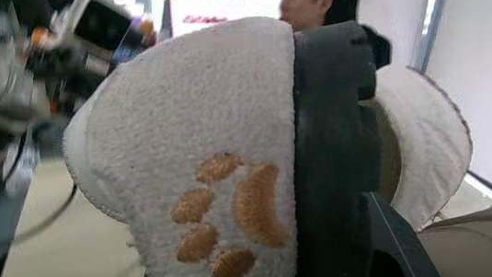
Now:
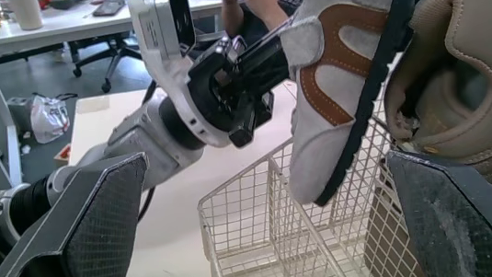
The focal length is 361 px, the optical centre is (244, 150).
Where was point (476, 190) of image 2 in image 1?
on the gripper
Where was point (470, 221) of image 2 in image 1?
on the gripper
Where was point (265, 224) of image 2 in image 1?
out of view
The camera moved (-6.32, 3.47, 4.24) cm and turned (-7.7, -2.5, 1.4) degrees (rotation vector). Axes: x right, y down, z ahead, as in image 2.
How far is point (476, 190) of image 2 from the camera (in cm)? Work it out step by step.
In image 1: it moves with the camera, so can't triangulate
Depth ~ 7.0 cm
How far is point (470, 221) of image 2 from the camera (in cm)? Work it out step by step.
In image 1: it moves with the camera, so can't triangulate
Depth ~ 6.8 cm
